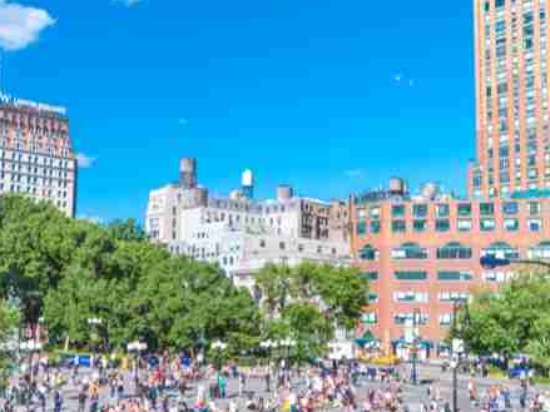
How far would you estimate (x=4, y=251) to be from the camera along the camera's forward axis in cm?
7403

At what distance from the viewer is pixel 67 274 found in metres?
74.5

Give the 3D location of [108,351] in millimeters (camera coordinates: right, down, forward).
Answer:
(-16241, 14194, 72504)

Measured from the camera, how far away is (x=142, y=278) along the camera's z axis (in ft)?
254

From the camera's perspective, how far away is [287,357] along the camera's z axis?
68963mm

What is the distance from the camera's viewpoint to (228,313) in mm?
71690

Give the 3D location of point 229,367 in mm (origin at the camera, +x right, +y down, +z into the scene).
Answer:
(-4071, 14477, 67551)

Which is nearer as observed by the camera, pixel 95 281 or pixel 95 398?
pixel 95 398

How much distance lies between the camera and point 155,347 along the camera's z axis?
73582 millimetres

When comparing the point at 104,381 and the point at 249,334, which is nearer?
the point at 104,381

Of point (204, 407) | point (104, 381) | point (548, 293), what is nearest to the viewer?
point (204, 407)

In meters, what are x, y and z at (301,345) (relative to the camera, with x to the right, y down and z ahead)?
(2.19, 12.04, 65.94)

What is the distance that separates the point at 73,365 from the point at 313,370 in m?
22.5

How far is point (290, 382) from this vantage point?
59.0m

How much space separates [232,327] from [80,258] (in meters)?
17.3

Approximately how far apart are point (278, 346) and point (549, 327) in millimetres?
22492

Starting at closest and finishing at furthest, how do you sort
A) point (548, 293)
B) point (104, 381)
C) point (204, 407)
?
point (204, 407)
point (104, 381)
point (548, 293)

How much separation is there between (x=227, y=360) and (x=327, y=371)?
31.0 ft

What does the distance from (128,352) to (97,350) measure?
258 inches

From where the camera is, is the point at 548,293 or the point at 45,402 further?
the point at 548,293

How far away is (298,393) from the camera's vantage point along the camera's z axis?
47776mm

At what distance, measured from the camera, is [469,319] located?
74.7 m

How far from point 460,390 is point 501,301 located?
14.3 meters
